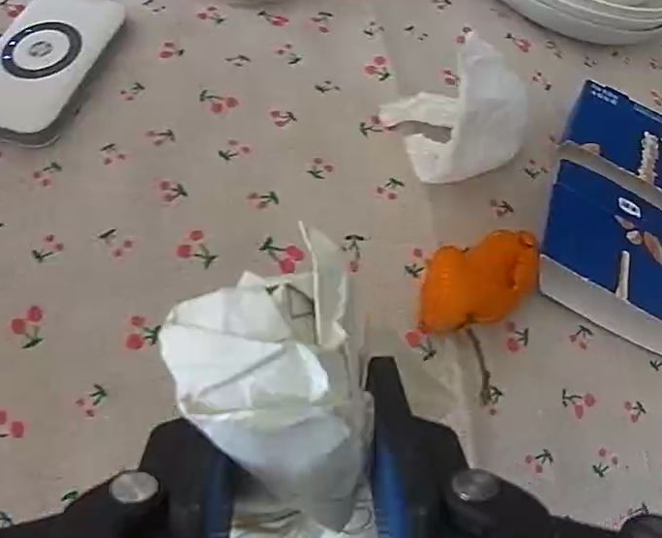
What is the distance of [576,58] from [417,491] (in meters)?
0.35

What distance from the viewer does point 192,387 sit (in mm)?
92

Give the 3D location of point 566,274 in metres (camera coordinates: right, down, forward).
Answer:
(0.101, 0.003, 0.242)

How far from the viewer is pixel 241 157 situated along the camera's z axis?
10.27 inches

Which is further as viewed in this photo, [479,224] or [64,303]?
[479,224]

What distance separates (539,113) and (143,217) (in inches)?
8.66

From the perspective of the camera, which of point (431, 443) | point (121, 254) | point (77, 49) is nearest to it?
point (431, 443)

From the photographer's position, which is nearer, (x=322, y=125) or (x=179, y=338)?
(x=179, y=338)

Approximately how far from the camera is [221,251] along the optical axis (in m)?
0.24

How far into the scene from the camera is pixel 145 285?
0.22 meters

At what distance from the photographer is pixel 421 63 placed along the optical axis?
31.5 cm

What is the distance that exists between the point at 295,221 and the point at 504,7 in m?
0.22

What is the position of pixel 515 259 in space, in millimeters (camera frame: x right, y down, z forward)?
(76, -3, 238)

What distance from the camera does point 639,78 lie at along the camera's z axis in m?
0.34

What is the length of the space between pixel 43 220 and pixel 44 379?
0.07 metres

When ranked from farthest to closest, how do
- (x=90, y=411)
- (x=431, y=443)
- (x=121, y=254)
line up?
(x=121, y=254)
(x=90, y=411)
(x=431, y=443)

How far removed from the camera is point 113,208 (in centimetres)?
23.6

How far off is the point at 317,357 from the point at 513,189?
22.0cm

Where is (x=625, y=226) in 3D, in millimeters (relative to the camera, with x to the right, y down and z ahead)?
(140, -18, 258)

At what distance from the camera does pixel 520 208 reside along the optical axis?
0.28 m

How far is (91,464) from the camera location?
18.8cm

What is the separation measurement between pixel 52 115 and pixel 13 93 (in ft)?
0.09

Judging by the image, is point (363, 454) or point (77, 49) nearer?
point (363, 454)
